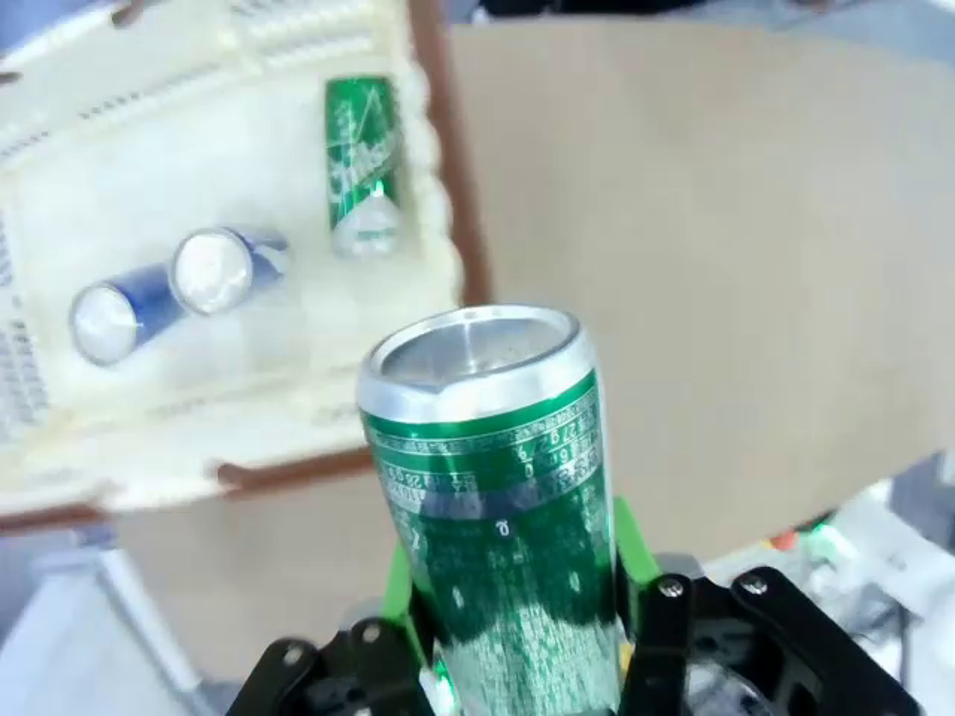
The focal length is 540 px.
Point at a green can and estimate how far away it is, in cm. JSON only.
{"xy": [479, 399], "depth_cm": 9.6}
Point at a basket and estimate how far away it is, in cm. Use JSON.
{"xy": [164, 127], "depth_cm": 35.3}
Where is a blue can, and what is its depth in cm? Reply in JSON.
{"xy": [117, 313], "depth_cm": 27.1}
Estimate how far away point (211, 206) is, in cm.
38.1
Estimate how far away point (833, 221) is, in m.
0.48
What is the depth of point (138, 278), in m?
0.30
